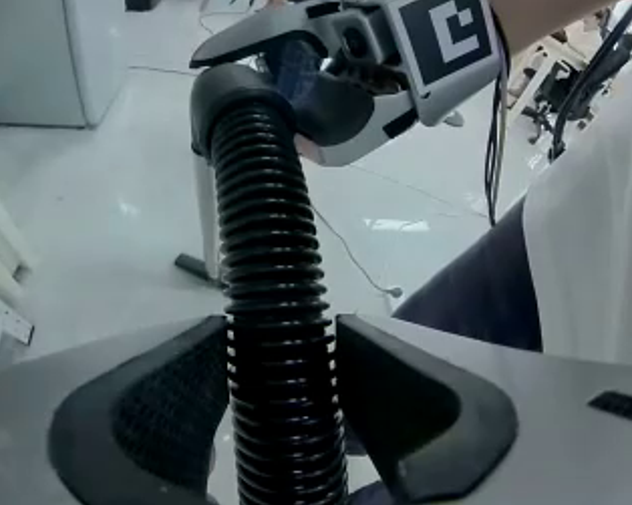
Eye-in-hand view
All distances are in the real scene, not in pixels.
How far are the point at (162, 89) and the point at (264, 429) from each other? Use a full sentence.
The Euclidean distance from the point at (162, 89) to the point at (264, 429) measures 1.549 m.

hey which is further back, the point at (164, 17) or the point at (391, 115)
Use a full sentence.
When the point at (164, 17) and the point at (391, 115) are compared by camera distance, the farther is the point at (164, 17).

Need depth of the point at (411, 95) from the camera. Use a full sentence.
Along the camera's viewing axis, the point at (411, 95) is 0.146 m out.

